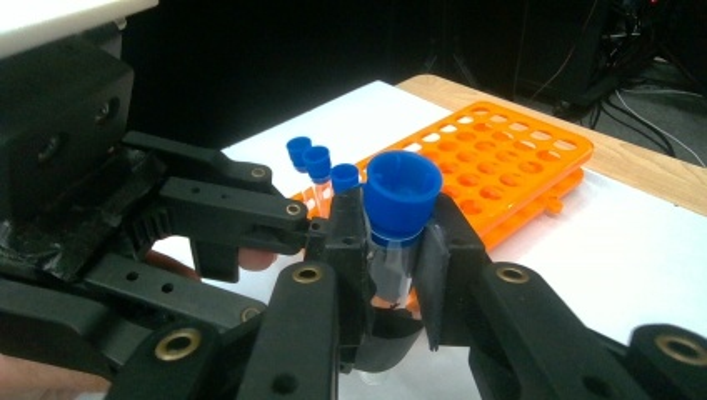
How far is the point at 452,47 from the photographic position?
1.440 meters

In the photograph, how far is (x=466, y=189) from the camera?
27.5 cm

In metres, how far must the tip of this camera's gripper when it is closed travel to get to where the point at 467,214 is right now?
0.163

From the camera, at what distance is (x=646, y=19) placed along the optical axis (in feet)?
5.006

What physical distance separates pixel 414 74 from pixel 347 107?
1140 millimetres

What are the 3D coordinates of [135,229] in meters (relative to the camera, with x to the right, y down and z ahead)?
(-0.074, 0.010, 0.123)

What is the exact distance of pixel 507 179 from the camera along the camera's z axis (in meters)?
0.282

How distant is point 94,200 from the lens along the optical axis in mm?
110

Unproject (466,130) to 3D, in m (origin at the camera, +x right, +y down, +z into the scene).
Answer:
(0.105, -0.064, 0.336)

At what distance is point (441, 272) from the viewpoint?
7.6 cm

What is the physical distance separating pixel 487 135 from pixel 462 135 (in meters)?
0.022

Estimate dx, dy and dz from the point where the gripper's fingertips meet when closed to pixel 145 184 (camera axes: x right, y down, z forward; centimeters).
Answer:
(-7.9, -1.2, 1.0)

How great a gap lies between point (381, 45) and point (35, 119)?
144.7 cm

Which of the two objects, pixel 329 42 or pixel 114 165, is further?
pixel 329 42

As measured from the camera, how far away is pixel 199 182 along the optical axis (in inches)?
5.21

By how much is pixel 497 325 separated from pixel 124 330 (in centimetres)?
9.0

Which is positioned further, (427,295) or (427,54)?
(427,54)

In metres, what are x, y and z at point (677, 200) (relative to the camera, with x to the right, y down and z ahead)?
(0.292, 0.001, 0.323)

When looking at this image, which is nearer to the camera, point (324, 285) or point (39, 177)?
point (324, 285)

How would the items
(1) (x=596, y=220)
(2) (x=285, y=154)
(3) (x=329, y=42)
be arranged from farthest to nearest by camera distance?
(3) (x=329, y=42), (2) (x=285, y=154), (1) (x=596, y=220)

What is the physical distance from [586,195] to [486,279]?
0.308 metres

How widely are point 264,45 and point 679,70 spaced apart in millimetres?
1636

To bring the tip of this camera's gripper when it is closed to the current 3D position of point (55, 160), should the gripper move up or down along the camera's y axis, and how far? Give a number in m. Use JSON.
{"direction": "up", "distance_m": 0.018}

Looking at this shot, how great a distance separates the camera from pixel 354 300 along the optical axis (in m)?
0.075

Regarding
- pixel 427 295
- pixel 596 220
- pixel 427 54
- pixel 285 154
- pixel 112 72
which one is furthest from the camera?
pixel 427 54

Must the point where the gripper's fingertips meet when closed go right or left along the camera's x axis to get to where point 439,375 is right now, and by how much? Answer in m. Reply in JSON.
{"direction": "right", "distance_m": 0.045}

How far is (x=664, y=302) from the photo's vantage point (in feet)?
0.775
